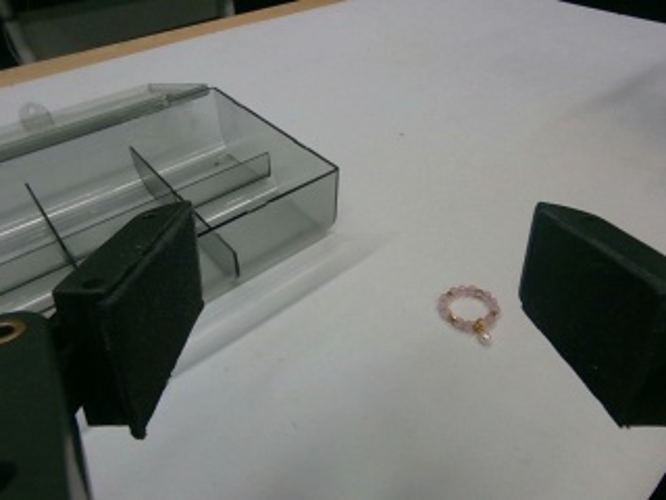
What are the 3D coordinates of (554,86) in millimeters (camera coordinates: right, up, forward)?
(194, 143, 395)

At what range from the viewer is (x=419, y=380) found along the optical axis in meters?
0.183

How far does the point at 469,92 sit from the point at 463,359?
0.272 meters

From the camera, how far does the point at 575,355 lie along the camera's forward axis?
90 mm

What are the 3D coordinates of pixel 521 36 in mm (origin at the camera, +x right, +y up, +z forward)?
(206, 233, 491)

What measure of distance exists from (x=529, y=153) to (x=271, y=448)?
260 mm

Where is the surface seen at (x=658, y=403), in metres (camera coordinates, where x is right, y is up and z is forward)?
(0.056, -0.026, 0.077)

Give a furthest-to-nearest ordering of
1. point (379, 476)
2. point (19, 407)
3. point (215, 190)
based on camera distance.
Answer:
1. point (215, 190)
2. point (379, 476)
3. point (19, 407)

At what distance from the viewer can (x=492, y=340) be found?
198 millimetres

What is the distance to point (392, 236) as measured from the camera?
0.248 metres

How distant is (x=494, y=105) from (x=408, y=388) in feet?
0.900

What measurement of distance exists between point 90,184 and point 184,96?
0.254 feet

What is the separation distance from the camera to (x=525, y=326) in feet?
0.669

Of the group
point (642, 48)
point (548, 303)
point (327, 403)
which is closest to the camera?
point (548, 303)

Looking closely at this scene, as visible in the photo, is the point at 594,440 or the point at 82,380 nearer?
the point at 82,380

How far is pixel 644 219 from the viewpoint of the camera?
0.261 meters

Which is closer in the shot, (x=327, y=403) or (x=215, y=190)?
(x=327, y=403)

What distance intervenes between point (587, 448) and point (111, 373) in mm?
166

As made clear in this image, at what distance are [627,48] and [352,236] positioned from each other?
0.419 meters

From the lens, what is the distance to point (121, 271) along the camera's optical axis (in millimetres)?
75

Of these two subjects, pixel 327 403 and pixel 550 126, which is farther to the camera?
pixel 550 126

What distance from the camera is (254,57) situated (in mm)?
438

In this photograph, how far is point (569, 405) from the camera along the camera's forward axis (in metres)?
0.176
